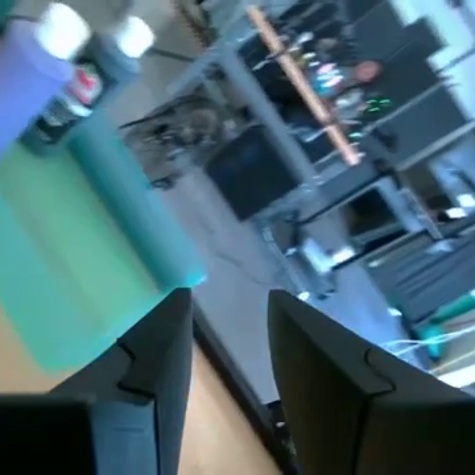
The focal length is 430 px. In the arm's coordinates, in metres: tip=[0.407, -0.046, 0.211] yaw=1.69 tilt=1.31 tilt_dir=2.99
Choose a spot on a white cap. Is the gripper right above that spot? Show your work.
White cap: at (62, 27)
Going straight down, the gripper lands: left of the image
Error right in the image ≈ -0.069 m (as if seen from straight overhead; perspective puts the point's pixel right of the landing spot)
Error up in the image ≈ 0.220 m
Image right, in the arm's axes = (cos(yaw), sin(yaw)) = (cos(1.69), sin(1.69)) = (-0.119, 0.993)
Image up, in the arm's axes = (-sin(yaw), cos(yaw)) = (-0.993, -0.119)
Move = error right × image right + error up × image up = -0.069 × (-0.119, 0.993) + 0.220 × (-0.993, -0.119) = (-0.210, -0.095) m
Goal = tip + move = (0.407, -0.046) + (-0.210, -0.095) = (0.197, -0.141) m
Distance to move = √((-0.210)² + (-0.095)²) = 0.230 m
Lined up (within 0.02 m)? 0.230 ≥ 0.02, so no
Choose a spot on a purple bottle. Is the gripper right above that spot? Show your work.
Purple bottle: at (25, 77)
Going straight down, the gripper lands: left of the image
Error right in the image ≈ -0.069 m (as if seen from straight overhead; perspective puts the point's pixel right of the landing spot)
Error up in the image ≈ 0.206 m
Image right, in the arm's axes = (cos(yaw), sin(yaw)) = (cos(1.69), sin(1.69)) = (-0.119, 0.993)
Image up, in the arm's axes = (-sin(yaw), cos(yaw)) = (-0.993, -0.119)
Move = error right × image right + error up × image up = -0.069 × (-0.119, 0.993) + 0.206 × (-0.993, -0.119) = (-0.196, -0.093) m
Goal = tip + move = (0.407, -0.046) + (-0.196, -0.093) = (0.211, -0.139) m
Distance to move = √((-0.196)² + (-0.093)²) = 0.217 m
Lined up (within 0.02 m)? 0.217 ≥ 0.02, so no
